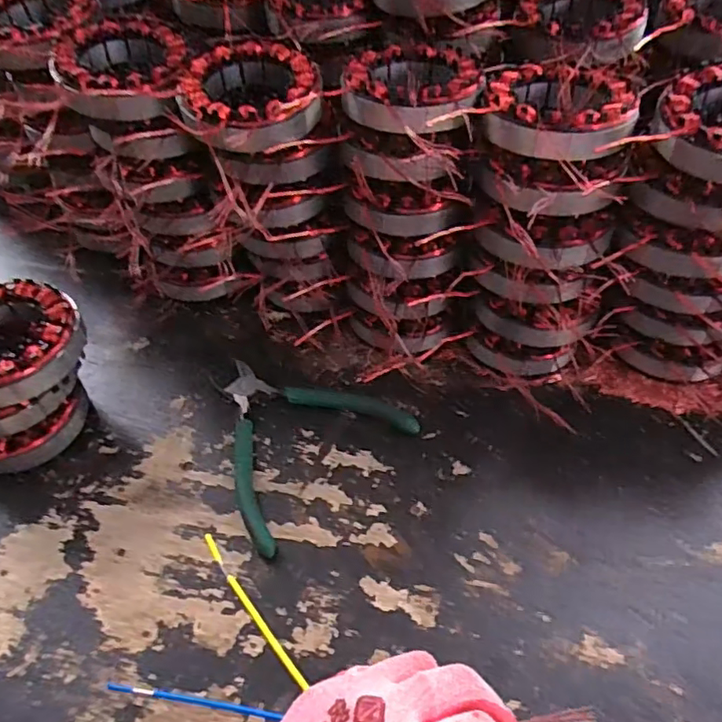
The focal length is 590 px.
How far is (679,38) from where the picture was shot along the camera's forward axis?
415mm

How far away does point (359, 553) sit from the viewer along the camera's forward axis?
35.5 centimetres

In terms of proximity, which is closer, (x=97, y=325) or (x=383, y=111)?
(x=383, y=111)

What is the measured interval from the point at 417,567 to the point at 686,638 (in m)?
0.149

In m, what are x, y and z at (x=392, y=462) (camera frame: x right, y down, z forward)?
(0.021, 0.068, 0.396)

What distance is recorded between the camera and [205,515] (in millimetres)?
372

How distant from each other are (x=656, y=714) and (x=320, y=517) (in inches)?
8.09

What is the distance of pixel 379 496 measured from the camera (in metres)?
0.380

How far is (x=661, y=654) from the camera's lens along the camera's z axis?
315 millimetres

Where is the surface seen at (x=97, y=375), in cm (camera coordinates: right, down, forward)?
(-20.1, 1.1, 44.9)

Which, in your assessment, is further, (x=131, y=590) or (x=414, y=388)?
(x=414, y=388)

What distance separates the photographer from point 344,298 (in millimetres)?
458

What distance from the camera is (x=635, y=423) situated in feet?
1.337

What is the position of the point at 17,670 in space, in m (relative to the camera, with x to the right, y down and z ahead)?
(-0.182, 0.164, 0.312)

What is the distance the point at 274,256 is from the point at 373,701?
0.975 feet

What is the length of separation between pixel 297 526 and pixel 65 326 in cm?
18.5

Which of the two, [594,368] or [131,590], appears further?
[594,368]

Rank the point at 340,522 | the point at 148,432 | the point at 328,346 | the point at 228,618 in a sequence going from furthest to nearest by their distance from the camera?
1. the point at 328,346
2. the point at 148,432
3. the point at 340,522
4. the point at 228,618

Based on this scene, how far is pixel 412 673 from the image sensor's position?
247mm

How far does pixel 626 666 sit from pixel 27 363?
14.45 inches

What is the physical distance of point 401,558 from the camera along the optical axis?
35.1 centimetres

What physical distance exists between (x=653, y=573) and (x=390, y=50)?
0.362 meters

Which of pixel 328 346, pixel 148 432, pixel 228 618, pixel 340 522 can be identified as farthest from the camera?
pixel 328 346
